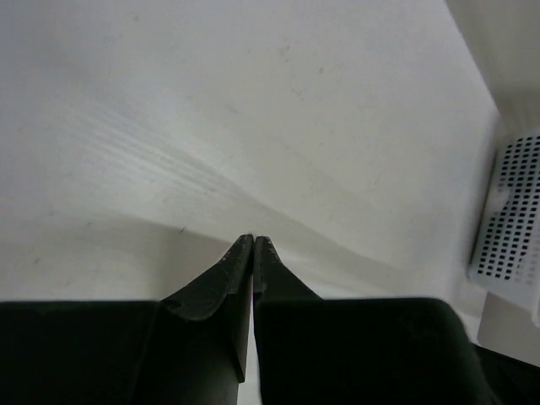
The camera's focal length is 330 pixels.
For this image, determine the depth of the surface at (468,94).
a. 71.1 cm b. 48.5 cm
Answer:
b.
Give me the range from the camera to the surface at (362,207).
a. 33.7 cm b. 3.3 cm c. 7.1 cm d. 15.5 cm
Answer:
a.
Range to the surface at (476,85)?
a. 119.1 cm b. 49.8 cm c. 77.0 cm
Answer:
b.
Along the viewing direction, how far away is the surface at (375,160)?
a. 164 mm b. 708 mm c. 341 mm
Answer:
c.
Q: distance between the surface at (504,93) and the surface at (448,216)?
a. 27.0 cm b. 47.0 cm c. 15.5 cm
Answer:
a.
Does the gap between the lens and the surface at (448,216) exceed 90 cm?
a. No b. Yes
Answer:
a.
